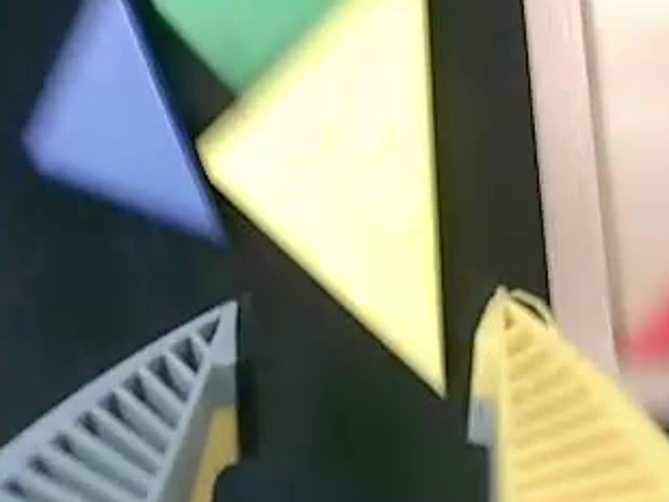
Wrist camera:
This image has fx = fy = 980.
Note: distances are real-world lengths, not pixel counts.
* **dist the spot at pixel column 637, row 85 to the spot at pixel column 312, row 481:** 10cm
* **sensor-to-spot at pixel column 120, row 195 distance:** 21cm
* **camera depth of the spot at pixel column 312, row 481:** 20cm
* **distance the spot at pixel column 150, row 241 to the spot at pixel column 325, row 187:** 4cm
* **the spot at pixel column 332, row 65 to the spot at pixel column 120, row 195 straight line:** 5cm
